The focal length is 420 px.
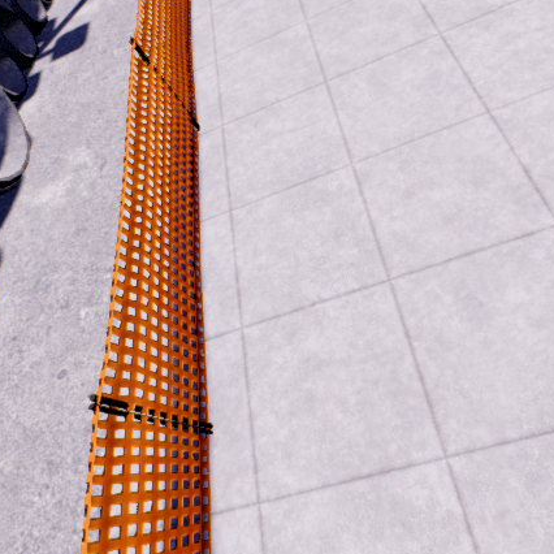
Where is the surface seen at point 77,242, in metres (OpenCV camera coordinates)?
(-2.25, -0.41, 5.05)

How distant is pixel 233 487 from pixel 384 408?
116cm

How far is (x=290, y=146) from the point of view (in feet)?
13.6

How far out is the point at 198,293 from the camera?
380 cm

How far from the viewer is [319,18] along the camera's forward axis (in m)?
4.91

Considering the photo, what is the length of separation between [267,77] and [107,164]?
7.67ft

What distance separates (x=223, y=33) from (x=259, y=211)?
10.5ft

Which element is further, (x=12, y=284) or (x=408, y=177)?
(x=12, y=284)

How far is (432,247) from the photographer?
121 inches

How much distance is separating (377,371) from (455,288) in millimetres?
813

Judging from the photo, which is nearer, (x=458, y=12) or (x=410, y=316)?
(x=410, y=316)

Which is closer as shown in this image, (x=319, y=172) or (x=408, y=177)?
(x=408, y=177)

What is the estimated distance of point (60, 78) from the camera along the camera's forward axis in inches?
283

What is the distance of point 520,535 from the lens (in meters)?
2.16

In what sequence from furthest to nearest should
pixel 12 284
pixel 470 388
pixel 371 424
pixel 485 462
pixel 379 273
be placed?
pixel 12 284 > pixel 379 273 > pixel 371 424 > pixel 470 388 > pixel 485 462

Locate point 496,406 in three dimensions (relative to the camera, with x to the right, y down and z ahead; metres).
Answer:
(1.35, 0.79, 2.45)

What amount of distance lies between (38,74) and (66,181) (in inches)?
128

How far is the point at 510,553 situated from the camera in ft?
7.06

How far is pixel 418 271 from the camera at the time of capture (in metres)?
3.03

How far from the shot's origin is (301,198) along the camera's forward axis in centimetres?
380

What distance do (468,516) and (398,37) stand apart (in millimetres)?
4370

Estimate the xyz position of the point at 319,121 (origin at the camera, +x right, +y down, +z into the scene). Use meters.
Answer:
(0.45, -1.59, 4.14)

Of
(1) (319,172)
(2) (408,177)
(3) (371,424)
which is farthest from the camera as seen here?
(1) (319,172)
